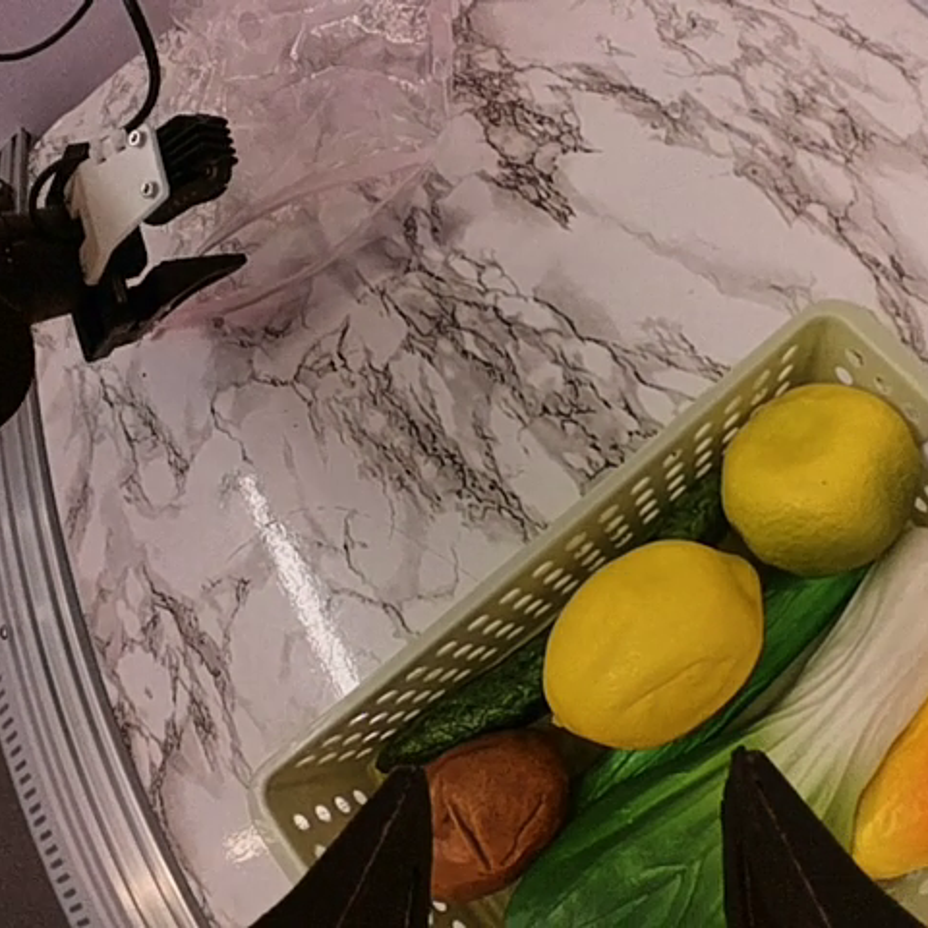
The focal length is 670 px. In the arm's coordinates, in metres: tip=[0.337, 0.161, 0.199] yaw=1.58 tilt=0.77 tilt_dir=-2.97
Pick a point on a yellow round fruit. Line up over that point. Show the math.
Yellow round fruit: pixel (658, 638)
Spot straight below the gripper: (625, 725)
Error right in the image: about 0.012 m
Error up in the image: about 0.028 m
Image right, in the arm's axes = (cos(yaw), sin(yaw)) = (cos(1.58), sin(1.58)) = (-0.009, 1.000)
Image up, in the arm's axes = (-sin(yaw), cos(yaw)) = (-1.000, -0.009)
Move = error right * image right + error up * image up = 0.012 * (-0.009, 1.000) + 0.028 * (-1.000, -0.009) = (-0.028, 0.012) m
Target = tip + move = (0.337, 0.161) + (-0.028, 0.012) = (0.309, 0.173) m
Distance to move = sqrt((-0.028)^2 + 0.012^2) = 0.030 m
Lined up already (within 0.02 m)? 0.030 >= 0.02, so no
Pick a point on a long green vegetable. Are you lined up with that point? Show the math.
Long green vegetable: pixel (637, 861)
Spot straight below the gripper: (625, 725)
Error right in the image: about 0.003 m
Error up in the image: about -0.051 m
Image right, in the arm's axes = (cos(yaw), sin(yaw)) = (cos(1.58), sin(1.58)) = (-0.009, 1.000)
Image up, in the arm's axes = (-sin(yaw), cos(yaw)) = (-1.000, -0.009)
Move = error right * image right + error up * image up = 0.003 * (-0.009, 1.000) + (-0.051) * (-1.000, -0.009) = (0.051, 0.003) m
Target = tip + move = (0.337, 0.161) + (0.051, 0.003) = (0.388, 0.164) m
Distance to move = sqrt(0.051^2 + 0.003^2) = 0.051 m
Lined up (within 0.02 m)? 0.051 >= 0.02, so no
